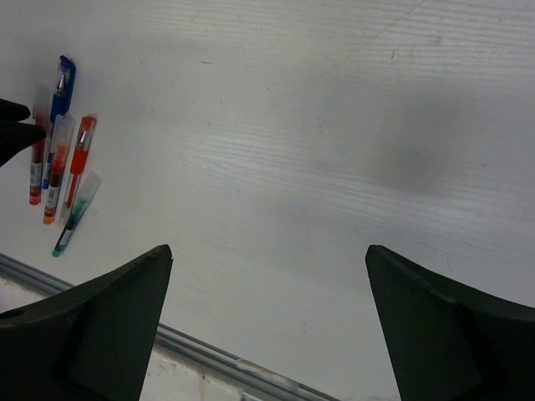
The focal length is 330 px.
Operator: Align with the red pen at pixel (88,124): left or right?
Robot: Left, no doubt.
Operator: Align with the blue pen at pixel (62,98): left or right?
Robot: Left, no doubt.
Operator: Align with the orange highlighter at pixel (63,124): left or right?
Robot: Left, no doubt.
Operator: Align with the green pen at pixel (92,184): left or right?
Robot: Left, no doubt.
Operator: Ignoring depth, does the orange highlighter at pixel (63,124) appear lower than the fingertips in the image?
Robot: No.
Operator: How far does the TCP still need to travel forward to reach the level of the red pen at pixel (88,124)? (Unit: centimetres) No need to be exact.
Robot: I'd say 17 centimetres.
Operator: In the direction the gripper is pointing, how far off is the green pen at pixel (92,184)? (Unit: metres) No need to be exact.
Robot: The green pen at pixel (92,184): 0.15 metres.
